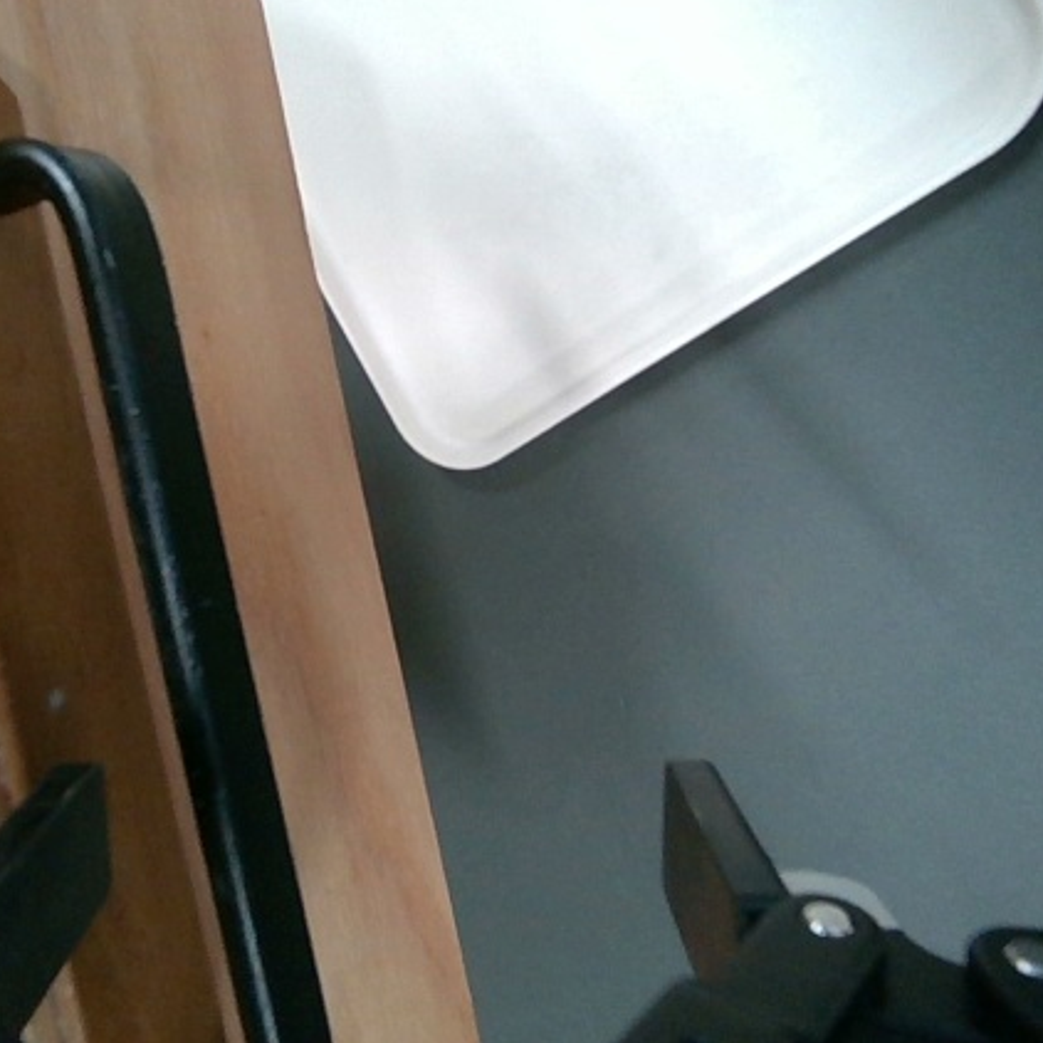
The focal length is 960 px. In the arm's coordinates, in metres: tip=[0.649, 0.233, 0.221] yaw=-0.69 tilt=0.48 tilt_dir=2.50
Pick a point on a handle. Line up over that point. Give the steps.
Handle: pixel (3, 179)
Where the gripper would land: (702, 503)
Offset right in the image ≈ -0.044 m
Offset up in the image ≈ 0.096 m
Image right, in the arm's axes = (cos(yaw), sin(yaw)) = (cos(-0.69), sin(-0.69)) = (0.771, -0.637)
Image up, in the arm's axes = (-sin(yaw), cos(yaw)) = (0.637, 0.771)
Move = offset right · image right + offset up · image up = -0.044 · (0.771, -0.637) + 0.096 · (0.637, 0.771) = (0.027, 0.102) m
Goal = tip + move = (0.649, 0.233) + (0.027, 0.102) = (0.676, 0.335) m
Distance to move = √(0.027² + 0.102²) = 0.106 m
Lined up already (within 0.02 m)? 0.106 ≥ 0.02, so no
